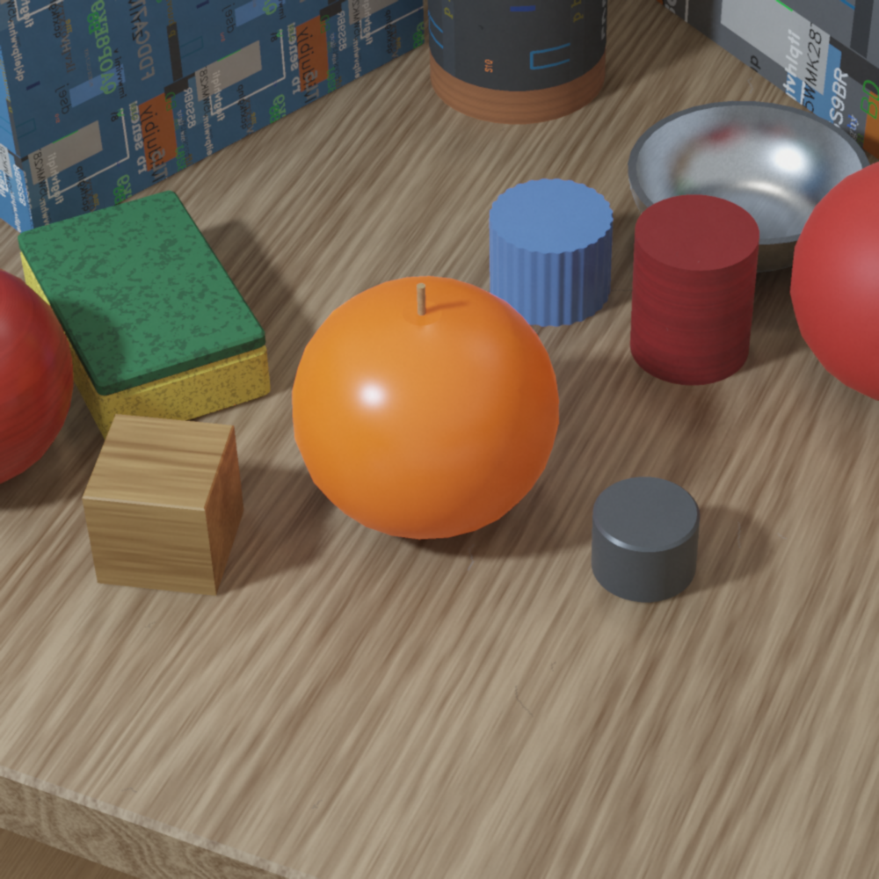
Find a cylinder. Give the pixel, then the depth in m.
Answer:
(693, 288), 0.716 m

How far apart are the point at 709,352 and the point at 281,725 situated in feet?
0.643

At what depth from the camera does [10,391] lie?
0.675 metres

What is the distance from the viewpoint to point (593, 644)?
0.661 metres

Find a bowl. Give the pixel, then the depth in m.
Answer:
[747, 165], 0.818 m

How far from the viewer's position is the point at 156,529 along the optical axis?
0.663 m

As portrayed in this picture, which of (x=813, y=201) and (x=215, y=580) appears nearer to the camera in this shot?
(x=215, y=580)

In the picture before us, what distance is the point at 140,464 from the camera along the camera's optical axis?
0.668 m

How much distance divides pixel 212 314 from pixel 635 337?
0.140 m

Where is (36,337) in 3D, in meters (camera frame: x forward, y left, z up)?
(0.684, 0.122, 0.031)

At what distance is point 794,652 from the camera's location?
0.657 m

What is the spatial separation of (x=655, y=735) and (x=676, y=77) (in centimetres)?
33.0

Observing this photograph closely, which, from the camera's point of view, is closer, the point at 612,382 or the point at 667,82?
the point at 612,382

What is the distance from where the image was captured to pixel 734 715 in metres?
0.640

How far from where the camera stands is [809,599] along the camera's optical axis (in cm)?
67.3

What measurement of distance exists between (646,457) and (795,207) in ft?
0.456

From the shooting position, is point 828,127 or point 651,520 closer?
point 651,520

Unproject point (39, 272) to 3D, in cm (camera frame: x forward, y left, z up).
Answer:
(75.2, 13.3, 5.5)

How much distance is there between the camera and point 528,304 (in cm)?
76.3
